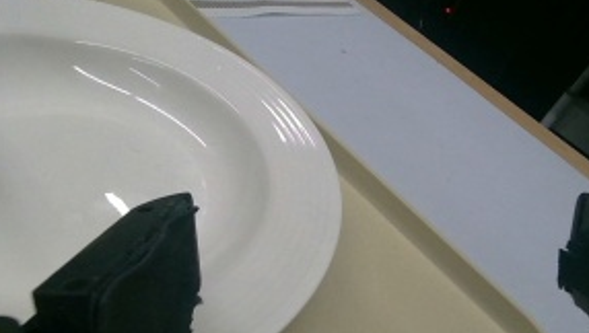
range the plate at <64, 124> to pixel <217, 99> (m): 0.07
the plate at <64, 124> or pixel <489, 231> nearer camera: plate at <64, 124>
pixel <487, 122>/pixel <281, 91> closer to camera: pixel <281, 91>
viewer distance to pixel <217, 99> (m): 0.23
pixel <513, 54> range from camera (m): 1.66
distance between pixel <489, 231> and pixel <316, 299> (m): 0.14
